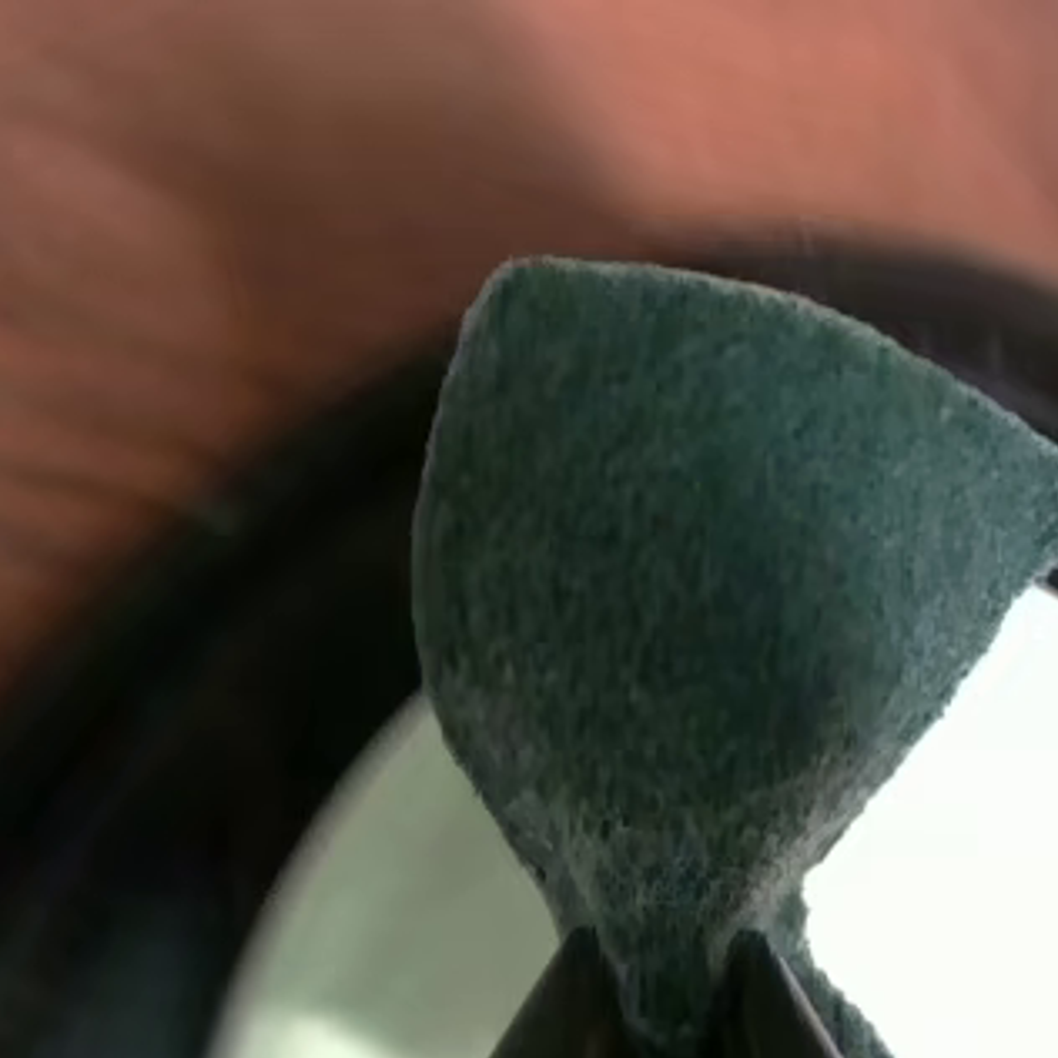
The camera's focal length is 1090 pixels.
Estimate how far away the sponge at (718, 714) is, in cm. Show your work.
Real size ≈ 6.6 cm
Edge pixels: (629, 1053), (825, 308)
Size in the image = √((825 - 629)² + (1053 - 308)²) = 770 px
Depth = focal length × real size / size in the image = 1090 × 6.6 / 770 = 9.3 cm
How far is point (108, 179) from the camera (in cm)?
16.7
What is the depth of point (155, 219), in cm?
16.9
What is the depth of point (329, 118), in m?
0.18
